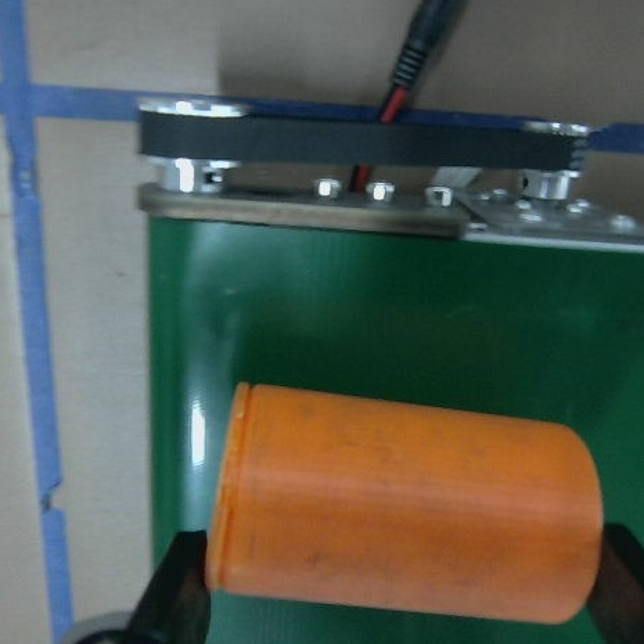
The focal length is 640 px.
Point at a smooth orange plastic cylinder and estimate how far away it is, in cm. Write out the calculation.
Pixel: (356, 502)
Edge pixels: (221, 485), (600, 535)
Apparent span = √((600 − 221)² + (535 − 485)²) = 382 px
True span ≈ 8.4 cm
Distance = focal length × true span ÷ apparent span = 640 × 8.4 ÷ 382 = 14.1 cm
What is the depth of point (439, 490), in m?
0.142
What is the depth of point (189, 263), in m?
0.159
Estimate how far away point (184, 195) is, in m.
0.154
